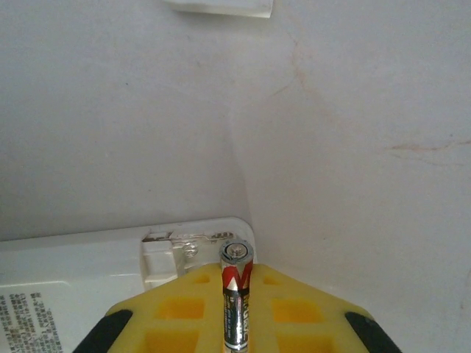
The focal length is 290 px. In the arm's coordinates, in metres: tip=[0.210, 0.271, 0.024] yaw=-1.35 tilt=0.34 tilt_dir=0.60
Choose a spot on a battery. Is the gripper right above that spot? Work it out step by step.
Battery: at (236, 253)
Spot straight below the gripper: (238, 279)
Error right in the picture: about 0.000 m
Error up in the picture: about 0.012 m
Picture right, in the arm's axes = (cos(yaw), sin(yaw)) = (cos(-1.35), sin(-1.35)) = (0.219, -0.976)
Picture up, in the arm's axes = (-sin(yaw), cos(yaw)) = (0.976, 0.219)
Move = error right * picture right + error up * picture up = 0.000 * (0.219, -0.976) + 0.012 * (0.976, 0.219) = (0.012, 0.003) m
Goal = tip + move = (0.210, 0.271) + (0.012, 0.003) = (0.222, 0.274) m
Length of the move = sqrt(0.012^2 + 0.003^2) = 0.012 m
Lined up (within 0.02 m)? 0.012 < 0.02, so yes
